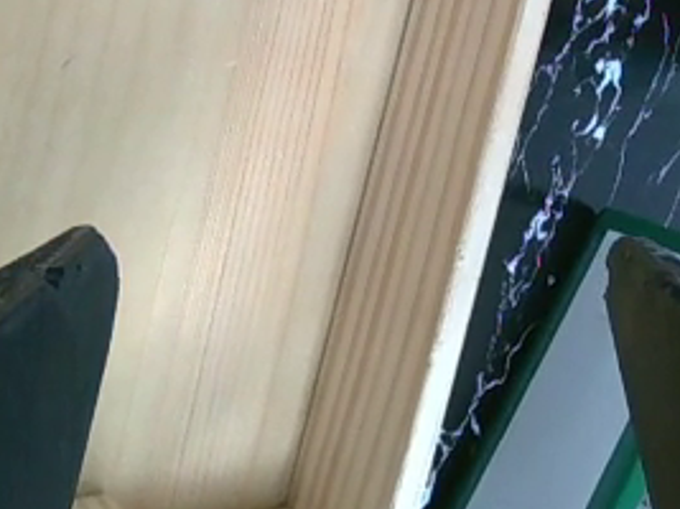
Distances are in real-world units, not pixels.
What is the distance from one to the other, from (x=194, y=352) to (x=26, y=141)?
0.092 meters

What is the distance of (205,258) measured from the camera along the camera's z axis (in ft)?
1.005

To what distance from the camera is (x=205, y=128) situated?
29.1cm

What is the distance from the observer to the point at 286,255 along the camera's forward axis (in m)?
0.331

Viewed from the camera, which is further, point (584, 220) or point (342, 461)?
point (584, 220)

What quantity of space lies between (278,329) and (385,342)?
0.118 feet

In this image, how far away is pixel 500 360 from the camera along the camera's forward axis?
18.12 inches

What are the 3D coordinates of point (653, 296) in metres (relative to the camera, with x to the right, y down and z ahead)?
(0.041, 0.005, 0.129)

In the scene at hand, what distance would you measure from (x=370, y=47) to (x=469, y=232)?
71 mm

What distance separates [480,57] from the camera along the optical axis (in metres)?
0.318

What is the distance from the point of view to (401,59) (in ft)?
1.109

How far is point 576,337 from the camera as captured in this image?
45.6 cm

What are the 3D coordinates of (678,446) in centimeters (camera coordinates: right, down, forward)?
(4.0, 2.3, 12.0)

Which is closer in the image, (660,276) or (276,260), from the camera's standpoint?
(660,276)

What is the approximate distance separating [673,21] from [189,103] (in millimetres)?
308

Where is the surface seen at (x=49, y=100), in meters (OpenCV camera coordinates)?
(-0.074, -0.040, 0.253)

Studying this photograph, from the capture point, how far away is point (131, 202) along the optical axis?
0.281 meters

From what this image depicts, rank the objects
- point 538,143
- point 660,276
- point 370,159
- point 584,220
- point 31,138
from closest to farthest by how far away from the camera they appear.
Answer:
point 660,276 → point 31,138 → point 370,159 → point 538,143 → point 584,220

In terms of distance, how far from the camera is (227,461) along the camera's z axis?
13.41 inches

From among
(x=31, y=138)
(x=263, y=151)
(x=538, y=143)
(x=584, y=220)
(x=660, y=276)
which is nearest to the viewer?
(x=660, y=276)

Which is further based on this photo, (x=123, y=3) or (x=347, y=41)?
(x=347, y=41)

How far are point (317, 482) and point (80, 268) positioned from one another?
23.8 centimetres

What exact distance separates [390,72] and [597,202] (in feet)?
0.609
